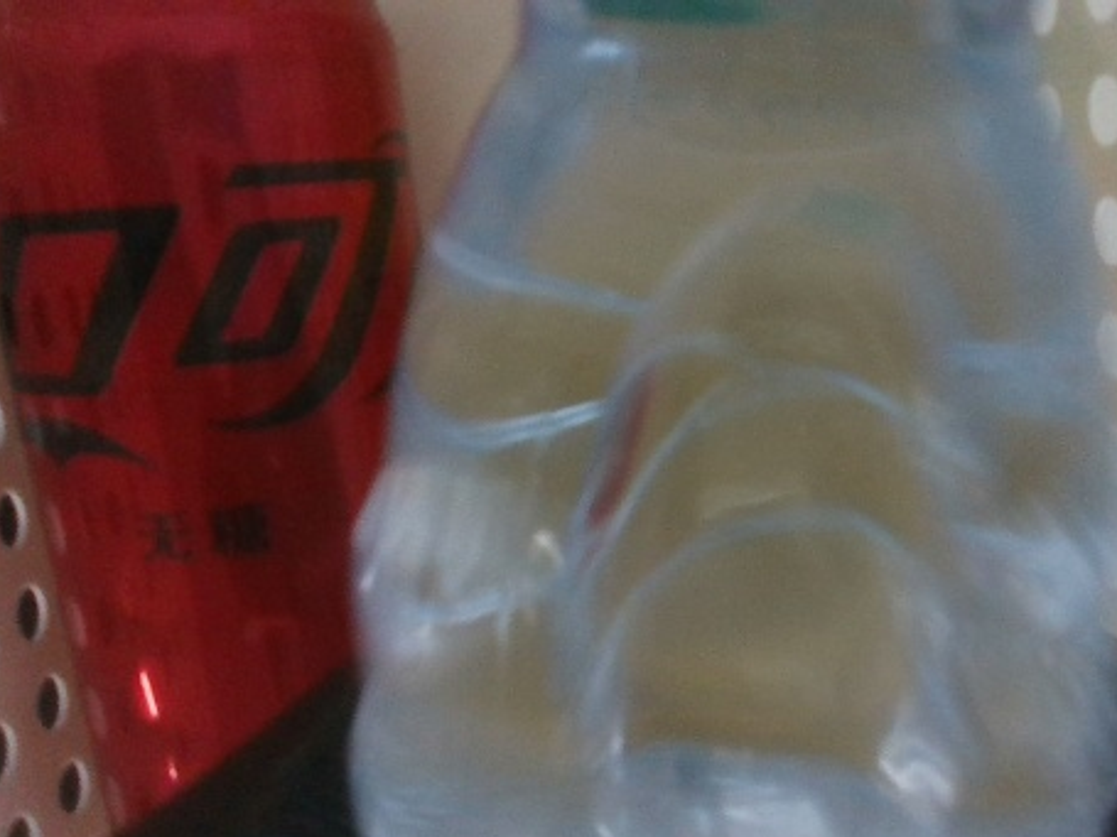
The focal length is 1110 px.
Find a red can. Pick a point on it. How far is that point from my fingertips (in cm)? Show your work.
Where the fingertips would meet: pixel (731, 729), depth ≈ 11.9 cm
Red can: pixel (168, 369), depth ≈ 16.4 cm
Ahead = object depth - fingertip depth = 16.4 - 11.9 = 4.5 cm
Right of the fingertips ≈ -8.1 cm
Down from the fingertips ≈ -4.1 cm
Total distance = sqrt(ahead^2 + right^2 + down^2) = sqrt(4.5^2 + (-8.1)^2 + (-4.1)^2) = 10.1 cm
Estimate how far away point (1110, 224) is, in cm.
21.0
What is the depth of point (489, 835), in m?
0.12
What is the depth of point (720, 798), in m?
0.13
